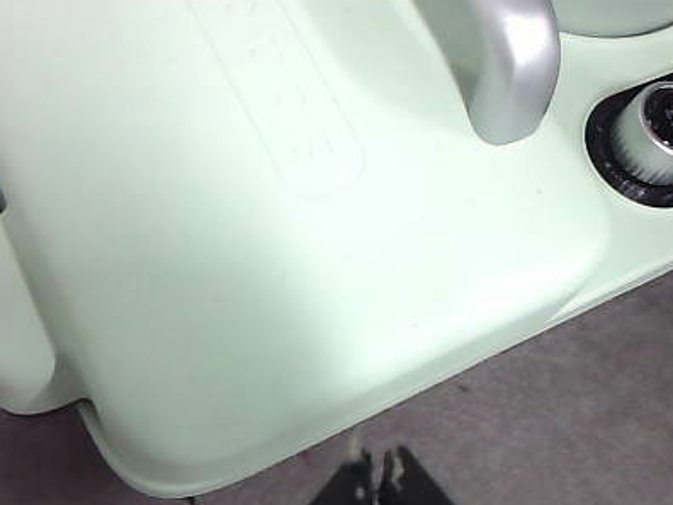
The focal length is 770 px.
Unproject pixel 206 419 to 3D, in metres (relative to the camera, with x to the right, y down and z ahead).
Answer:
(-0.033, 0.042, 0.194)

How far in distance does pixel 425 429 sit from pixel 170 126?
0.148 m

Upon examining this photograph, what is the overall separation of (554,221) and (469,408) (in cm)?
9.8

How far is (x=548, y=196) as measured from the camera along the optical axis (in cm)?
23.6

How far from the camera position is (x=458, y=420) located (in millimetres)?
296

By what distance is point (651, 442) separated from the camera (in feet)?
1.000

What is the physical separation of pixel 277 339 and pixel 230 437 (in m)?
0.028

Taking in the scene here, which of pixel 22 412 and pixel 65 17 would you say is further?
pixel 65 17

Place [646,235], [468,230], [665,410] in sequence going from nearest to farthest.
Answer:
[468,230] < [646,235] < [665,410]

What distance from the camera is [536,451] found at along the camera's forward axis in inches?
11.65

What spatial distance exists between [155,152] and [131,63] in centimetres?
3.0

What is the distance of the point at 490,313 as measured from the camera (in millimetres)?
219

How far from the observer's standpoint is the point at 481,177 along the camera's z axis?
235mm

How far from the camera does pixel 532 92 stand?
223 millimetres

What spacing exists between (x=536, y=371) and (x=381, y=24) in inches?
5.92

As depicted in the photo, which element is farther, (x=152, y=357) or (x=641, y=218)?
(x=641, y=218)

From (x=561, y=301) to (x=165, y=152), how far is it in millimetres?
125

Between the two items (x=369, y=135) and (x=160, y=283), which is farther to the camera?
(x=369, y=135)

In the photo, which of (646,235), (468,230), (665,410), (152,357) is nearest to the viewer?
(152,357)

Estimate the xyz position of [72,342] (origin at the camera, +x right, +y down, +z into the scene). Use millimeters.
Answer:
(-67, 23, 200)

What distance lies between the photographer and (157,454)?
19.2 cm

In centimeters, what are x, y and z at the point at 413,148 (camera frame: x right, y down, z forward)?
(2.4, -3.1, 23.5)

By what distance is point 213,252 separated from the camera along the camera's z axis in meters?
0.212
